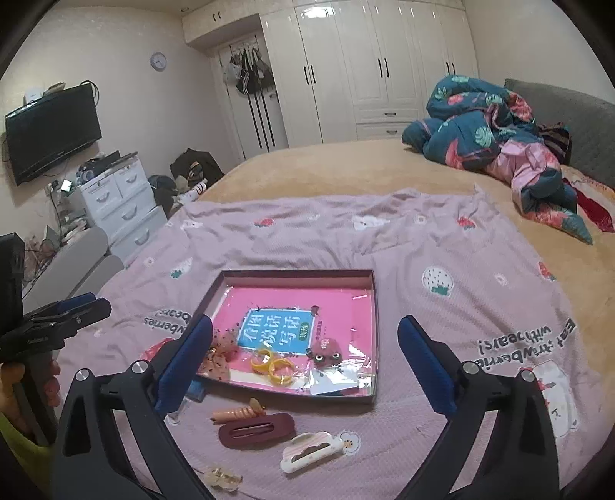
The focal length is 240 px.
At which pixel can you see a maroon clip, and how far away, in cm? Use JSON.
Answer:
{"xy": [256, 429], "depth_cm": 22.4}

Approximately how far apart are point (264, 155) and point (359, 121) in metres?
1.318

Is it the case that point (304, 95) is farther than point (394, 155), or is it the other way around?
point (304, 95)

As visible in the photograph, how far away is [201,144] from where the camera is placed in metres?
2.456

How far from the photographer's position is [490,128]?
0.681m

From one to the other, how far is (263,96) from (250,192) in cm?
253.5

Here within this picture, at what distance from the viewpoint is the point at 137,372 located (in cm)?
6.0

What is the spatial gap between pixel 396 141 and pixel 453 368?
1687 millimetres

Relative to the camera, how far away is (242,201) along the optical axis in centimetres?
89.1

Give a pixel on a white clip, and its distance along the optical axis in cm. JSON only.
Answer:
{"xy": [311, 450], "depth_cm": 19.3}

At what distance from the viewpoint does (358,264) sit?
1.512 feet

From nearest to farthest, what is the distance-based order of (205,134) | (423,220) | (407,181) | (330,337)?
1. (330,337)
2. (423,220)
3. (407,181)
4. (205,134)

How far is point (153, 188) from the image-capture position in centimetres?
147.0

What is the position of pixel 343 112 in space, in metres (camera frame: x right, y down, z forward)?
(0.418, -1.527, 2.212)

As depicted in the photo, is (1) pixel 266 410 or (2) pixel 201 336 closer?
(2) pixel 201 336

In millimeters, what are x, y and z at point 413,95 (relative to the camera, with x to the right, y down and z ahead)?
(1171, -1693, 1932)

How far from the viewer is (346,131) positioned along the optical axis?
2.343 meters

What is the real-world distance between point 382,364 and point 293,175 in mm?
929

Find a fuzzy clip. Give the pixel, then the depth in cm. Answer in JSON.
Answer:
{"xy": [327, 351], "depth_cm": 29.6}

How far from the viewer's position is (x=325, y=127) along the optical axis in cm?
235.7
